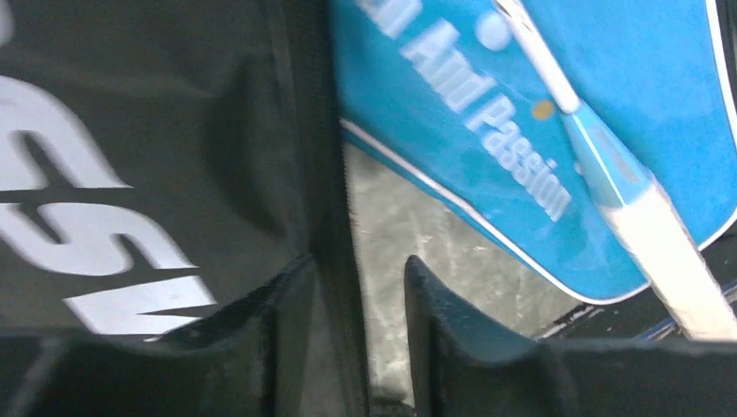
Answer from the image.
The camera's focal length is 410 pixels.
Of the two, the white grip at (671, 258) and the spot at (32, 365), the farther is the white grip at (671, 258).
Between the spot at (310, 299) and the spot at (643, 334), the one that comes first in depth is the spot at (310, 299).
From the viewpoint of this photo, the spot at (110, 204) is 16.3 cm away.
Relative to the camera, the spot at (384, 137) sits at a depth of 15.6 cm.
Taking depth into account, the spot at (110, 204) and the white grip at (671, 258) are 24.4 cm apart.
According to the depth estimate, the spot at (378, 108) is 15.0 cm from the camera.
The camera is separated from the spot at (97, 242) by 17.1 cm.
